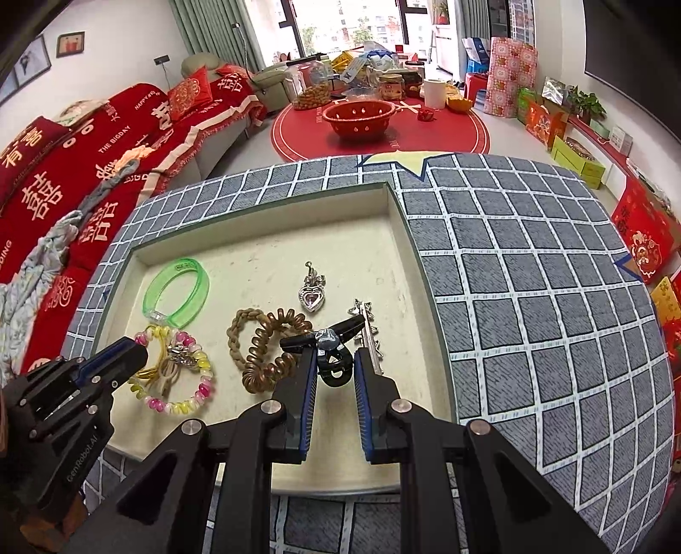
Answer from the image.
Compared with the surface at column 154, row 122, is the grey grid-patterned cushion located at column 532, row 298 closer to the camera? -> Yes.
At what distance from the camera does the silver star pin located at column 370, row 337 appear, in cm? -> 16.1 cm.
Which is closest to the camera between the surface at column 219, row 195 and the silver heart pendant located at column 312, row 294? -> The silver heart pendant located at column 312, row 294.
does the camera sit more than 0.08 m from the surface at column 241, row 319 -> Yes.
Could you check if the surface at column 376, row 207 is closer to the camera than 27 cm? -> Yes.
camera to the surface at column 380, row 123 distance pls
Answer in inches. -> 19.8 in.
